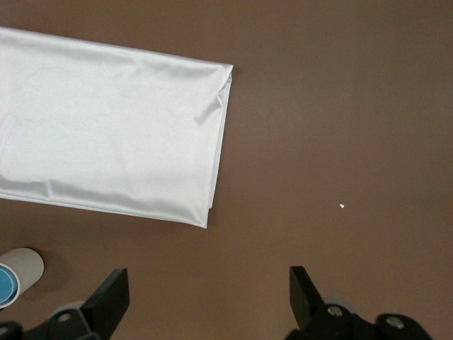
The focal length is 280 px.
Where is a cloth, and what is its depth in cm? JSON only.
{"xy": [112, 129], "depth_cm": 58.2}
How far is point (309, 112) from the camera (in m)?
0.59
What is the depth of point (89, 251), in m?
0.61
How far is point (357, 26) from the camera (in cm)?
57.2
